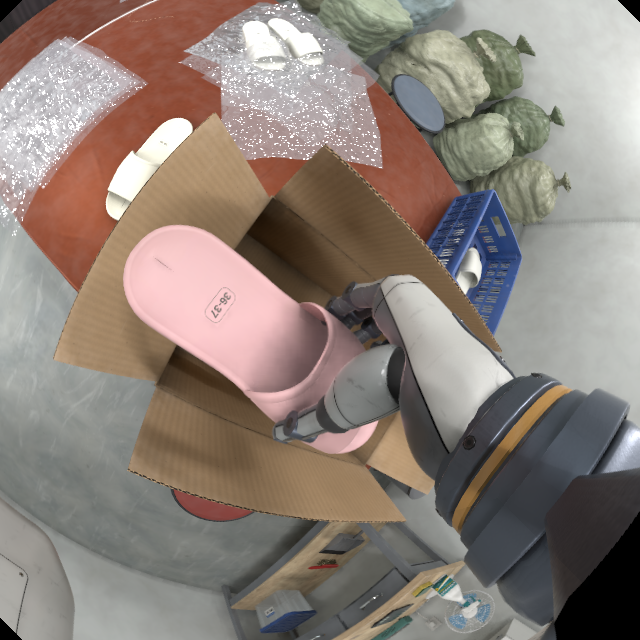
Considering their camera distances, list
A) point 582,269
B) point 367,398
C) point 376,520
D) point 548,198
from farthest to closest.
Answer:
point 582,269
point 548,198
point 376,520
point 367,398

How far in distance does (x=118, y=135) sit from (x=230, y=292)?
0.56 metres

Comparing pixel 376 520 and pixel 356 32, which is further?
pixel 356 32

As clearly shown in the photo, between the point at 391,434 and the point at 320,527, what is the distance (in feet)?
4.34

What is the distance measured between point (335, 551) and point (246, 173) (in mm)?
1996

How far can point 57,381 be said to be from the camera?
2.478ft

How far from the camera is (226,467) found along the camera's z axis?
0.22m

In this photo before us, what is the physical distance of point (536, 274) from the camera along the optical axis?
185.9 centimetres

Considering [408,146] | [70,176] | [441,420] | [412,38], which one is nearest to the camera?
[441,420]

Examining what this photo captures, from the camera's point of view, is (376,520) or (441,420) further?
(376,520)

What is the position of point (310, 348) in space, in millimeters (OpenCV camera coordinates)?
(-8, 23, 207)

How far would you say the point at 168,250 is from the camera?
0.476 ft

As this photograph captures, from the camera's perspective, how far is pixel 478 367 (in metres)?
0.07

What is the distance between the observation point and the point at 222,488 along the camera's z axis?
0.631 feet

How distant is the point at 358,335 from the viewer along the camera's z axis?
217 mm

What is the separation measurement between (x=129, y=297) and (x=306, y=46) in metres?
0.79

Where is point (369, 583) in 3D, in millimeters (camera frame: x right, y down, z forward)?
(350, 1864, 1170)

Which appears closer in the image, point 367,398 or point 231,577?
point 367,398

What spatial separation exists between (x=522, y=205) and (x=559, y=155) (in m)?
0.95

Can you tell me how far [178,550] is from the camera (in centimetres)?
105.9

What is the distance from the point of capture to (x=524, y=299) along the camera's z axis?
184.3 centimetres

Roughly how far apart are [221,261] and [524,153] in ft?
8.24

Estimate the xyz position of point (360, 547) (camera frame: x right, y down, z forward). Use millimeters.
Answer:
(293, 1645, 1388)
